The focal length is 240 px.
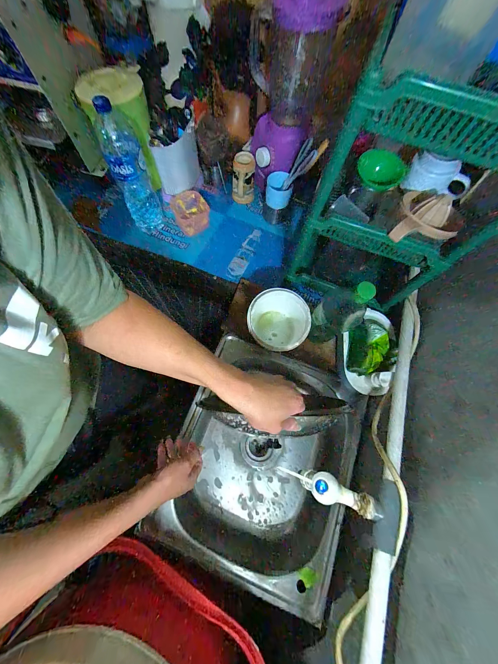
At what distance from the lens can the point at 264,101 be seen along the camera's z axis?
0.592 m

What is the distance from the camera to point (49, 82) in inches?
22.12

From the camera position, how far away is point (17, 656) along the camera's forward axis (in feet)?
0.977

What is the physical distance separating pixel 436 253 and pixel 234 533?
778 mm

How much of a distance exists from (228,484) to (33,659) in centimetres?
43.9

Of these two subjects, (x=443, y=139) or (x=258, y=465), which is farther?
(x=258, y=465)

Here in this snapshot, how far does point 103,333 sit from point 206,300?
1.283 ft

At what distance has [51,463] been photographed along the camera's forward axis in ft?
1.242

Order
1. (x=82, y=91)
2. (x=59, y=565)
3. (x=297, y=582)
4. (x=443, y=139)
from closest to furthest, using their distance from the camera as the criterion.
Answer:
(x=59, y=565)
(x=443, y=139)
(x=297, y=582)
(x=82, y=91)

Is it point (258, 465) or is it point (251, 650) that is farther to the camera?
point (258, 465)

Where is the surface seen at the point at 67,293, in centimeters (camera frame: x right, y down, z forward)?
(-19.6, -4.1, 25.7)

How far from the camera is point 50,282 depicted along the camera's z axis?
0.232 meters

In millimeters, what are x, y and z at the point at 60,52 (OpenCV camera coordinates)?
(-427, -633, 526)

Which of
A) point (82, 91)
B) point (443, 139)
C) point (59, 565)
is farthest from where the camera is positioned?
point (82, 91)

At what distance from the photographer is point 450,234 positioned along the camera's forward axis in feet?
1.345

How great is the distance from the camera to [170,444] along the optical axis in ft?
1.655

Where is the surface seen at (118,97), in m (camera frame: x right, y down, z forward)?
(-0.315, -0.565, 0.567)

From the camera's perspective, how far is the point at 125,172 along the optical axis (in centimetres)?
56.8

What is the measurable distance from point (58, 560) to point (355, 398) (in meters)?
0.609

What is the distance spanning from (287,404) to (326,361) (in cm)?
31.5

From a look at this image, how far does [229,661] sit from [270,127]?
3.822 ft

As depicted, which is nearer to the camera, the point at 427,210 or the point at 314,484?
the point at 314,484

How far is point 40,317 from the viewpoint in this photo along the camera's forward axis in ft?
0.729
